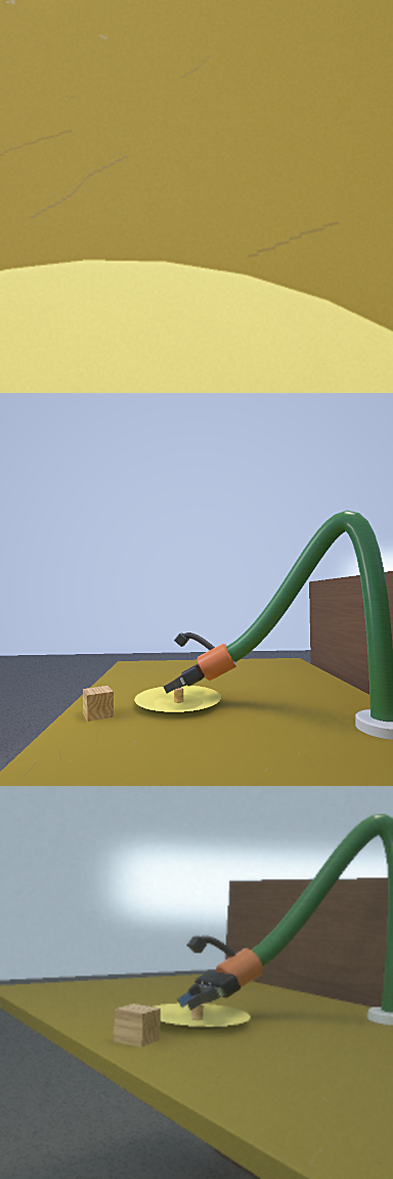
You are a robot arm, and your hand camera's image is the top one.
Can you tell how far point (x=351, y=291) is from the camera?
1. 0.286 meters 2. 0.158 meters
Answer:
2
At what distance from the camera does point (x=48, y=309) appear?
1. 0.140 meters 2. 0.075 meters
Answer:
1
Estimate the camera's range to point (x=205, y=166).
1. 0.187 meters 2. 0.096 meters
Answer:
1
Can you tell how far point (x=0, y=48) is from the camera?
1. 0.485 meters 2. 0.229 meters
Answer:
2
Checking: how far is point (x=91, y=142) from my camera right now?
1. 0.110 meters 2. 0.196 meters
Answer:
2
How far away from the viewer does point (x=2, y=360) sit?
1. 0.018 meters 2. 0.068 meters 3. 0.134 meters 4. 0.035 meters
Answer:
3
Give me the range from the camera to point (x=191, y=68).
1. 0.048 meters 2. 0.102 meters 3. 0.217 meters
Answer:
3
